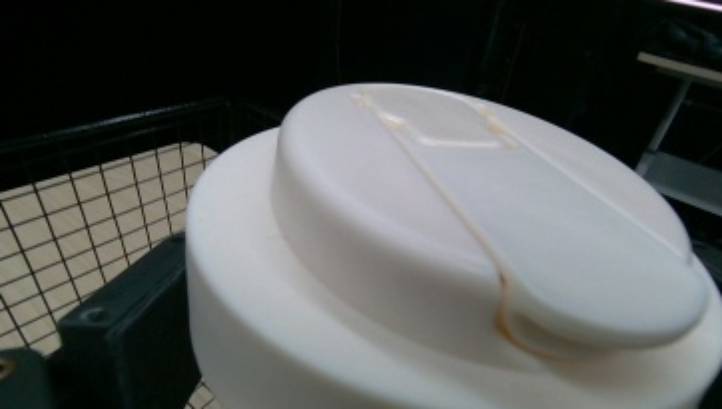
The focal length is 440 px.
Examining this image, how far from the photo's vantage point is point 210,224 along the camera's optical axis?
0.224 ft

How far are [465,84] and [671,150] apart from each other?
856 millimetres

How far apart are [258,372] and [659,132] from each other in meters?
1.847

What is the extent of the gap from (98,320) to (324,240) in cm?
3.4

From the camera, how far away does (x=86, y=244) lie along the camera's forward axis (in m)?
0.375

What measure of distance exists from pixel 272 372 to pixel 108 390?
26 mm

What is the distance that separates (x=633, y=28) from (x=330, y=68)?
970 mm

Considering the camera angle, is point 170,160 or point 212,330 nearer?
point 212,330

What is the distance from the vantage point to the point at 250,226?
6.8 centimetres

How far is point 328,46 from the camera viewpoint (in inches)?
55.33

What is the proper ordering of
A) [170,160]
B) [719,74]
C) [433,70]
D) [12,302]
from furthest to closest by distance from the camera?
[433,70], [719,74], [170,160], [12,302]

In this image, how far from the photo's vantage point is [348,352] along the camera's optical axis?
0.053 metres

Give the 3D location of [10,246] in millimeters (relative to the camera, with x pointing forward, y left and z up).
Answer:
(364, 282, -34)

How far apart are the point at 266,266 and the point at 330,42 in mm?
1435

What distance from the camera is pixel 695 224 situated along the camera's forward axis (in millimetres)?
1836

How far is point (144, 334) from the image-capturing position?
0.065m

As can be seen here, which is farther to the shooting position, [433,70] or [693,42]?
[433,70]

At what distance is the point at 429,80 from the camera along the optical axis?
146.8cm

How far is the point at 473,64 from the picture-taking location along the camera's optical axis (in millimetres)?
1455

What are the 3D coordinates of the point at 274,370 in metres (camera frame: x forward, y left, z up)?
(0.054, 0.011, -0.021)

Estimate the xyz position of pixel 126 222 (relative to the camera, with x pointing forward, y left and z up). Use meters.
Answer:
(0.405, 0.213, -0.016)

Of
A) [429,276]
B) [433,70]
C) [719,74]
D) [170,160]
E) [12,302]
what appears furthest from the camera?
[433,70]
